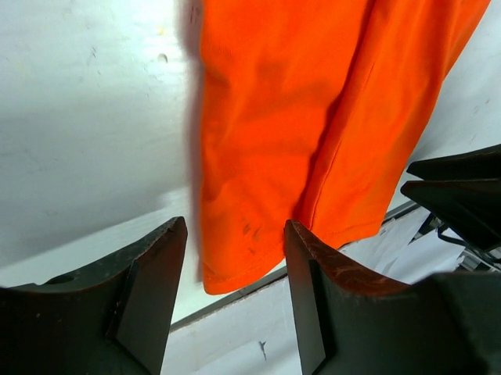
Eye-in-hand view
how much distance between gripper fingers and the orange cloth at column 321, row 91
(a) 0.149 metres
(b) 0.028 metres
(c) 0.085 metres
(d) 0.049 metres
(c)
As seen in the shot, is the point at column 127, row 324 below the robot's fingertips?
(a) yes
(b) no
(a)
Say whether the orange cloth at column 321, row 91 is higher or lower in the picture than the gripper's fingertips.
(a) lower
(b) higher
(b)
